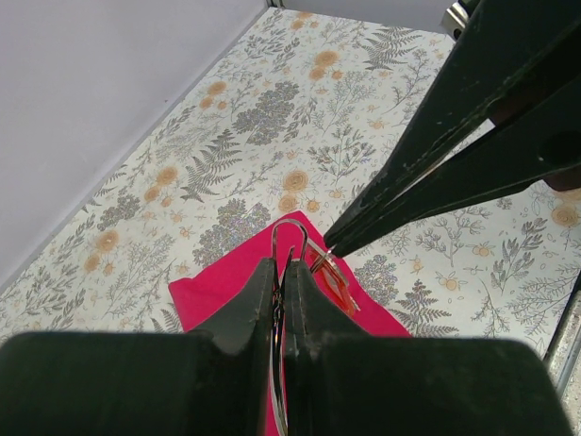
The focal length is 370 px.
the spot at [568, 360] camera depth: 0.363 meters.
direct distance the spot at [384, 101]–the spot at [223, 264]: 0.365 meters.
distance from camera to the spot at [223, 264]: 0.497 meters.
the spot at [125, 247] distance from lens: 0.581 meters.
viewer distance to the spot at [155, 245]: 0.568 meters.
